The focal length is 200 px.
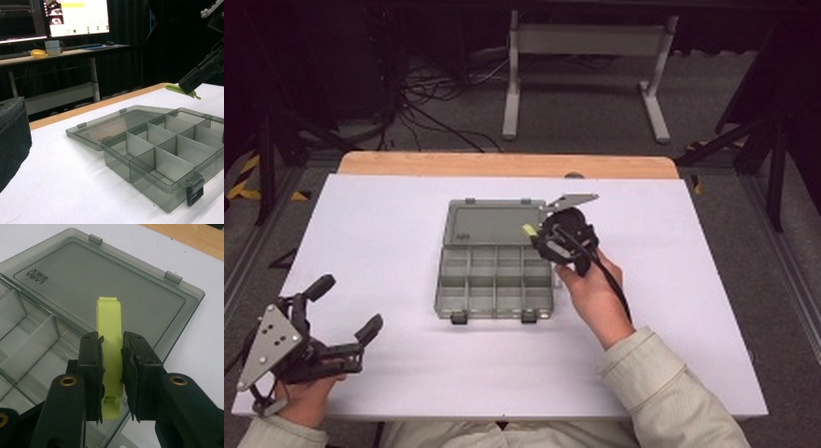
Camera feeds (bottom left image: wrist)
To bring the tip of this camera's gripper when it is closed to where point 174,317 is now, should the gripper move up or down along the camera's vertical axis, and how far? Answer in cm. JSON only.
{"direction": "up", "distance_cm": 2.8}

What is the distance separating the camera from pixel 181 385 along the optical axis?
6.9 cm

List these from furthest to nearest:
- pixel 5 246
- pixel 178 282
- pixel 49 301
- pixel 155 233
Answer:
pixel 155 233 > pixel 5 246 > pixel 178 282 > pixel 49 301

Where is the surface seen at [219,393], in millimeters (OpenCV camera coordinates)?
(98, 53, 196)

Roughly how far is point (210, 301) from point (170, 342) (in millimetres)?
80

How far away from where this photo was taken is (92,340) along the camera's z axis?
9.0 centimetres

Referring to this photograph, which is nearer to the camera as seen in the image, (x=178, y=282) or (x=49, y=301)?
(x=49, y=301)

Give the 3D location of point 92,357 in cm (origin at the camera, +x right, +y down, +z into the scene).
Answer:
(-0.7, 0.8, 7.5)

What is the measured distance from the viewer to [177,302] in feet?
0.78

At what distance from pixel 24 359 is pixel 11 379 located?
0.065 feet

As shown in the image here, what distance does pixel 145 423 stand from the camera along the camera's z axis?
177 millimetres

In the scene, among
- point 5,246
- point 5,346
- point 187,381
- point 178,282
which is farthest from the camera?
point 5,246

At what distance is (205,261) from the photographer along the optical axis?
0.28m

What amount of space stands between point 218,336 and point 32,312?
0.20 metres

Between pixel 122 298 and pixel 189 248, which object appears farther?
pixel 189 248

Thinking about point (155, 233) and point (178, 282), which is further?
point (155, 233)

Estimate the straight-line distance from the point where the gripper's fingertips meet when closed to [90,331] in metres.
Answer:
0.10

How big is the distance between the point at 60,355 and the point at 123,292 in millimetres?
102

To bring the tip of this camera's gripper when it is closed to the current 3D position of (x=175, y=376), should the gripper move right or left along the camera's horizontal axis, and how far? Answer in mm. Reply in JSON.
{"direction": "right", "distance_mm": 24}

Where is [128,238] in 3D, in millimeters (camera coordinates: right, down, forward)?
(23, -141, 296)

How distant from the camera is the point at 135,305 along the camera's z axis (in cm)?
23.0

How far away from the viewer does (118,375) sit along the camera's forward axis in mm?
94

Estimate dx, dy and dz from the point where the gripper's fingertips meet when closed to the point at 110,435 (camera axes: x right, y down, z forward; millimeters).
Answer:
(1, 58, 22)

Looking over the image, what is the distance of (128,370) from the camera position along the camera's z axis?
0.278 feet

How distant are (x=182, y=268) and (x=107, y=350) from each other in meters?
0.22

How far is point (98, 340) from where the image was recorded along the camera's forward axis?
0.09 metres

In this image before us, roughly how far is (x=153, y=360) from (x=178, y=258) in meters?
0.25
